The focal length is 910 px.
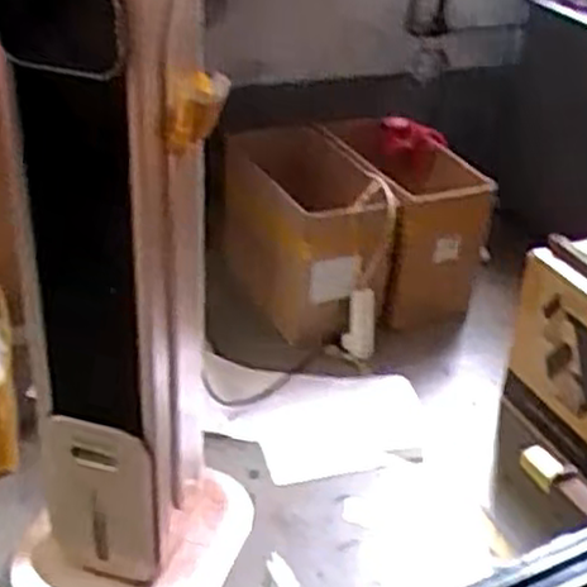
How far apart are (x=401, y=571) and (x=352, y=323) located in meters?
0.673

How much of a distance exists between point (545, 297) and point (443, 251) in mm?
428

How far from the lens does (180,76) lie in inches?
47.52

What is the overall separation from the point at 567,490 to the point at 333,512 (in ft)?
2.291

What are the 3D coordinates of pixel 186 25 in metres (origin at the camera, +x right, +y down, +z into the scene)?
(-0.160, -0.403, 1.365)

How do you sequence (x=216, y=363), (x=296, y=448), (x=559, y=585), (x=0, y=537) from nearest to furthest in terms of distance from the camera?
1. (x=559, y=585)
2. (x=0, y=537)
3. (x=296, y=448)
4. (x=216, y=363)

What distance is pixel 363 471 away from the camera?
6.199ft

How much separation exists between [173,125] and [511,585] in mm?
707

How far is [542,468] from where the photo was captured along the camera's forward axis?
1.227 m

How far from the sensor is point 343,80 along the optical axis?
260.2 centimetres

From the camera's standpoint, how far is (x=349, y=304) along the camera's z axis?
7.193ft

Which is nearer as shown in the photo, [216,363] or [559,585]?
[559,585]

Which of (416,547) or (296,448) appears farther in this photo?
(296,448)

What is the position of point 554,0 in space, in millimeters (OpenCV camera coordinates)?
(711, -798, 2391)

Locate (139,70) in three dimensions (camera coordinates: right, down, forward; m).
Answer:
(-0.183, -0.267, 1.091)

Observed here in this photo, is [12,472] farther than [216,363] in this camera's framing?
No

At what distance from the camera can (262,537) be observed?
1.769 metres

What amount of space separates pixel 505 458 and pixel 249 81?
1391 millimetres

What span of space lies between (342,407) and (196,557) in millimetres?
507

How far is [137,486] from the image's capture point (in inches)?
57.50

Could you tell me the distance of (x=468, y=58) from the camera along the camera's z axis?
2595 millimetres

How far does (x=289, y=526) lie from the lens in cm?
180.6

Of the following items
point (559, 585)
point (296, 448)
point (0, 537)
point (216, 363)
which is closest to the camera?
point (559, 585)
